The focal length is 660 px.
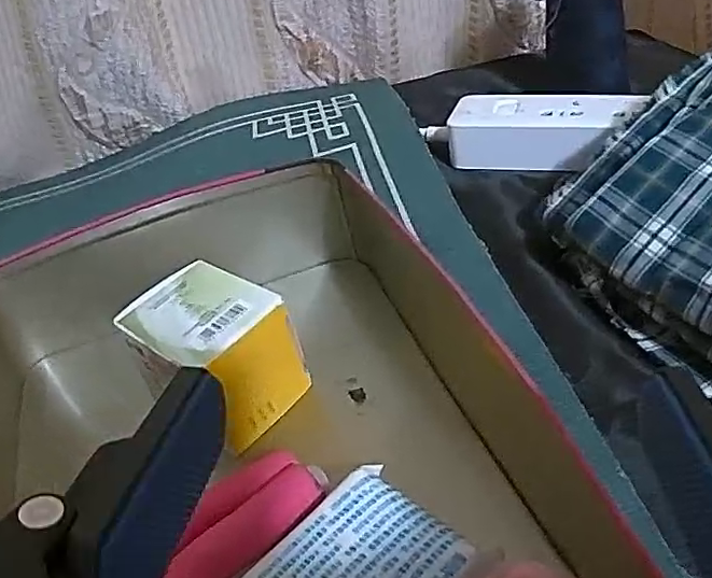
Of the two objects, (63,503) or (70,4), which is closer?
(63,503)

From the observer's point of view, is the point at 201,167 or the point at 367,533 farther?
the point at 201,167

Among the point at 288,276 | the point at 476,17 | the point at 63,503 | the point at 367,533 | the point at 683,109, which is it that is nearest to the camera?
the point at 63,503

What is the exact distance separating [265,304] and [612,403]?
12.6 centimetres

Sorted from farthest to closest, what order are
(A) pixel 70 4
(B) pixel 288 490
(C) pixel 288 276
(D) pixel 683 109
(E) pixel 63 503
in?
(A) pixel 70 4 > (C) pixel 288 276 > (D) pixel 683 109 > (B) pixel 288 490 > (E) pixel 63 503

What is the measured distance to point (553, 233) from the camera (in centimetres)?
28.1

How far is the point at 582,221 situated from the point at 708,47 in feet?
0.974

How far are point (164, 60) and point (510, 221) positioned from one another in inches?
11.03

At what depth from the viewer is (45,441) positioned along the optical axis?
10.17 inches

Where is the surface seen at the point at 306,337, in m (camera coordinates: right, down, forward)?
(-0.021, 0.021, 0.280)

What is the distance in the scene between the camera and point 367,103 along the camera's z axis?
1.427 ft

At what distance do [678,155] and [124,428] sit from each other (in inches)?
9.94

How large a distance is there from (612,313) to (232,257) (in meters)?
0.171

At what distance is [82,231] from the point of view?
0.276 metres

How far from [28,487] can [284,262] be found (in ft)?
0.516

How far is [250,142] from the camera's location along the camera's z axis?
0.422m

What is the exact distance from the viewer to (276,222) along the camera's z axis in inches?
11.88

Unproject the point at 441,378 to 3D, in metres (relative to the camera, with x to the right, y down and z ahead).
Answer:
(0.031, 0.033, 0.243)

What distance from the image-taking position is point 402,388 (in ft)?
0.802

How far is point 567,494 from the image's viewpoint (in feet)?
0.493

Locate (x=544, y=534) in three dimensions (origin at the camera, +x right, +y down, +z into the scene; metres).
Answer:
(0.054, 0.075, 0.183)

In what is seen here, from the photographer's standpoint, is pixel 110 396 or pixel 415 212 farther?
pixel 415 212

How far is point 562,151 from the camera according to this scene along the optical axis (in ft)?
1.123
